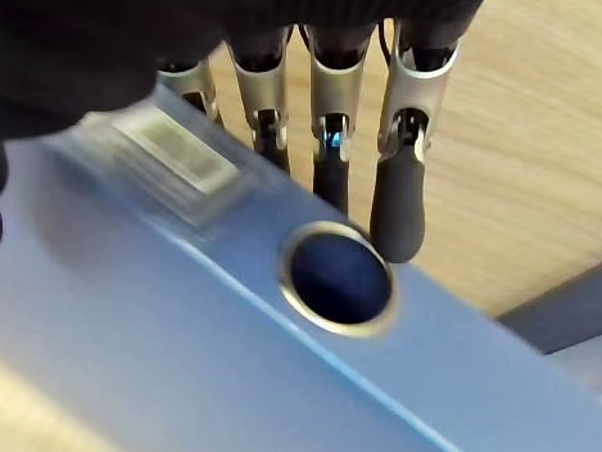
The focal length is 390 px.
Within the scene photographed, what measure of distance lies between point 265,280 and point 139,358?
0.219 ft

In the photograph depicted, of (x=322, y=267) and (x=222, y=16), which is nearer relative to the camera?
(x=222, y=16)

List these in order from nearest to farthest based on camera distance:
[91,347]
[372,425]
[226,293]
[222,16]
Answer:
1. [222,16]
2. [226,293]
3. [372,425]
4. [91,347]

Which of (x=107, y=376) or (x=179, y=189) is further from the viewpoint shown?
(x=107, y=376)

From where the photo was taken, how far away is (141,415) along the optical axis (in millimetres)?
159

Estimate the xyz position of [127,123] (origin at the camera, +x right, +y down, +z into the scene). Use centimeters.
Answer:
(-4.0, -2.3, 9.0)

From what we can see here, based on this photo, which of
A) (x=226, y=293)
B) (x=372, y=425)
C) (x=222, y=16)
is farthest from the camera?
(x=372, y=425)

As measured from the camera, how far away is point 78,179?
8.5cm

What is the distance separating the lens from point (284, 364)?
0.09 m

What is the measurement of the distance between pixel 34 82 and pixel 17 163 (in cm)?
4.7

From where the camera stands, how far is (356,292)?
0.349ft

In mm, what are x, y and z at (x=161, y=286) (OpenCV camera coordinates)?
(-34, 15, 93)

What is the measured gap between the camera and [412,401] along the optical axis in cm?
10.1

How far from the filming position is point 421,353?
0.353ft

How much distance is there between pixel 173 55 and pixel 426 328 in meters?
0.09

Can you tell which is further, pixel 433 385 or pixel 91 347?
pixel 91 347

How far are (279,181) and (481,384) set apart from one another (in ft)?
0.27

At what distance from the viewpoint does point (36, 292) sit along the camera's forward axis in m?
0.14

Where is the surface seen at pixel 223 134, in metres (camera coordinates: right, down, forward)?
(-0.020, -0.024, 0.102)

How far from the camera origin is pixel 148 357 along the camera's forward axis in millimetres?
119

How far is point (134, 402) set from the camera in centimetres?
15.4
